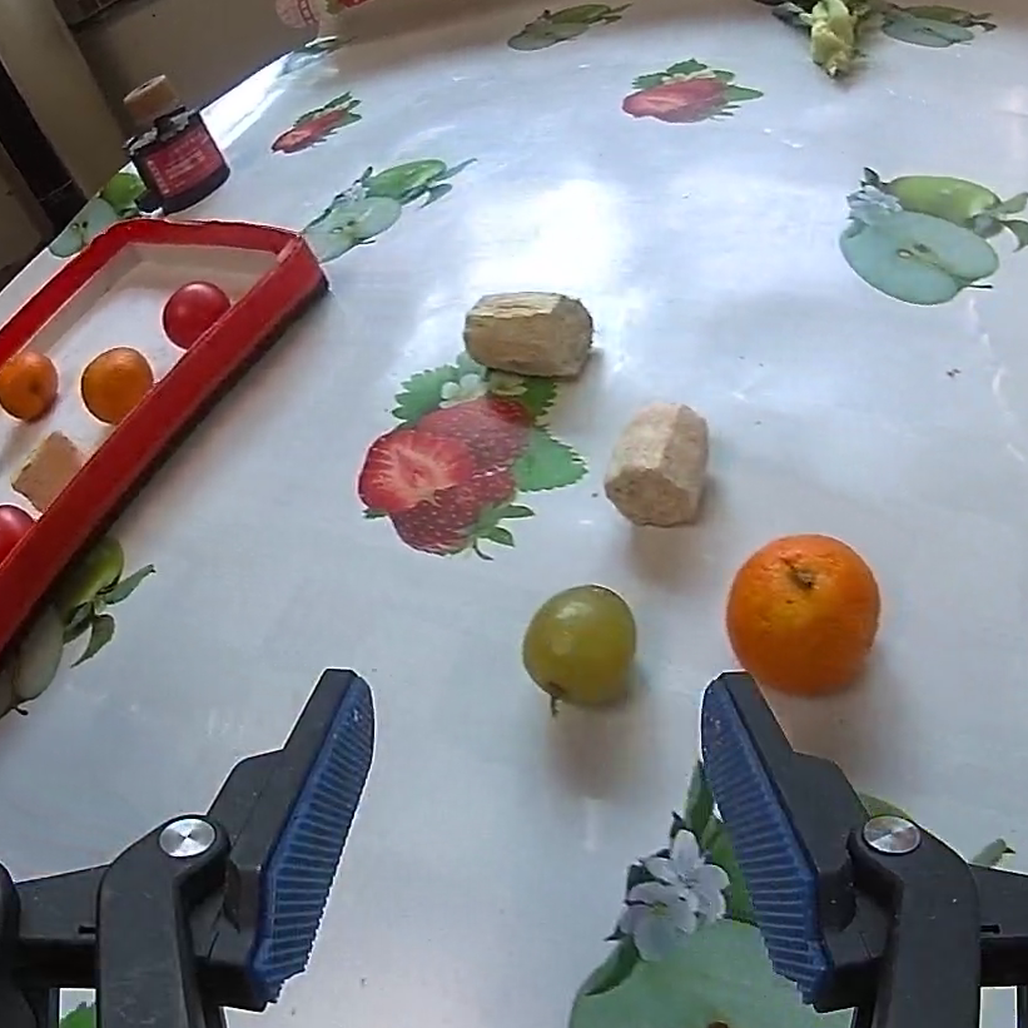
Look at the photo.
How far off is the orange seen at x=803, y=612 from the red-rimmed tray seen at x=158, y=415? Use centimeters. 24 centimetres
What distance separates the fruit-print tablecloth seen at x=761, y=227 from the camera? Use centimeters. 28 centimetres
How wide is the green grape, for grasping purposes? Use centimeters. 3 centimetres
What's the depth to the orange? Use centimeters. 15 centimetres
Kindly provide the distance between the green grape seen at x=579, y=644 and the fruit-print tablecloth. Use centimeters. 19 centimetres
